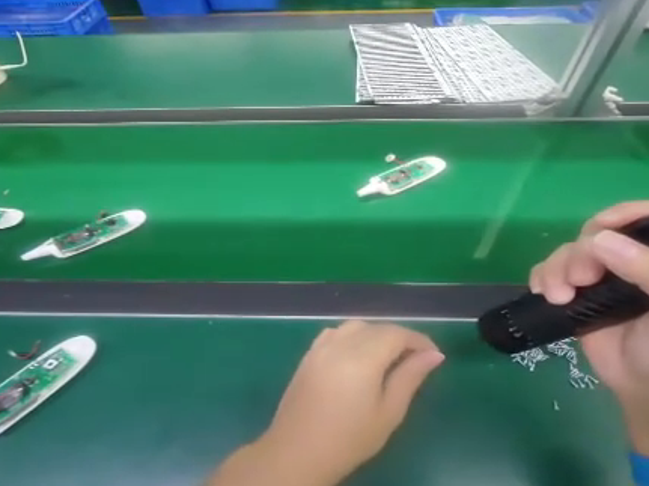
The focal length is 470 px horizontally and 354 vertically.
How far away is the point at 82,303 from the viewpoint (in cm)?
42.3

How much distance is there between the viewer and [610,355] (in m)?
0.247

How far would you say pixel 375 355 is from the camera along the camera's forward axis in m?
0.312

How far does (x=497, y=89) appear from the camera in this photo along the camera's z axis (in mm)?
628

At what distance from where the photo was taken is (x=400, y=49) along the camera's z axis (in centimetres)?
71.4

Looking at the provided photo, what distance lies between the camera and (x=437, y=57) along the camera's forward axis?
2.273 feet

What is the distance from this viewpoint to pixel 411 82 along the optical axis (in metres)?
0.630

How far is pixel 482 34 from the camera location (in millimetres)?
763

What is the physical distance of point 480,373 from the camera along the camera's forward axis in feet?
1.684
